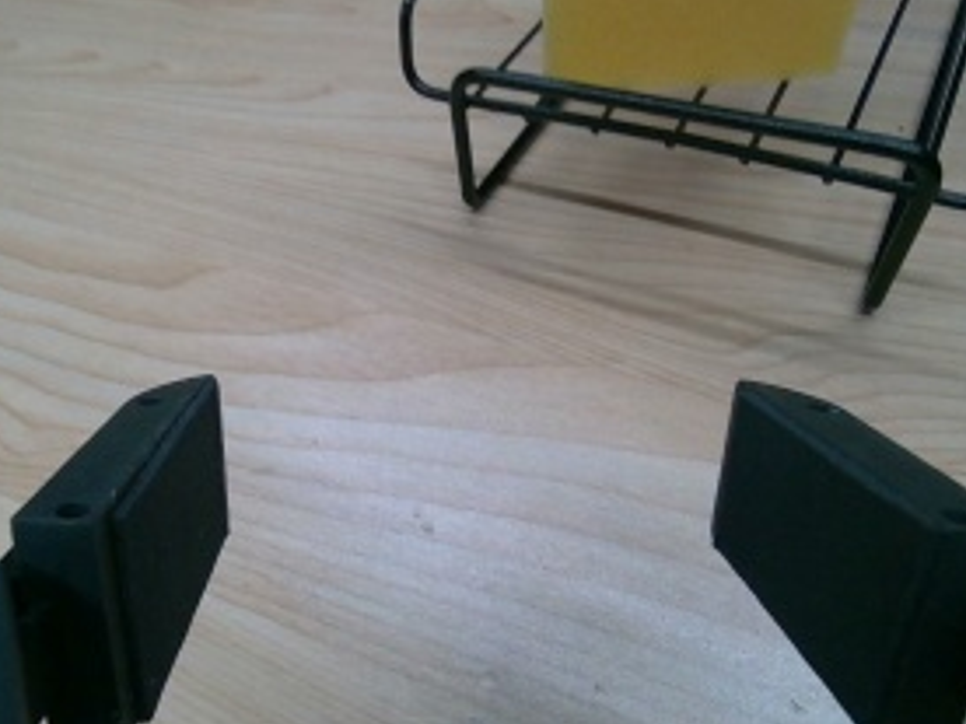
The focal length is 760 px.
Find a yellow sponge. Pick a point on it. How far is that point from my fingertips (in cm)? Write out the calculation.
Where the fingertips would meet: pixel (468, 446), depth: about 11.2 cm
Yellow sponge: pixel (638, 36), depth: about 17.7 cm
Forward = object depth - fingertip depth = 17.7 - 11.2 = 6.5 cm
Right of the fingertips: about 4.5 cm
Down from the fingertips: about -9.2 cm
Distance = sqrt(forward^2 + right^2 + down^2) = sqrt(6.5^2 + 4.5^2 + (-9.2)^2) = 12.1 cm
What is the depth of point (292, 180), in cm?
24.6
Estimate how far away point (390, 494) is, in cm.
16.8
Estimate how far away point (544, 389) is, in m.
0.180
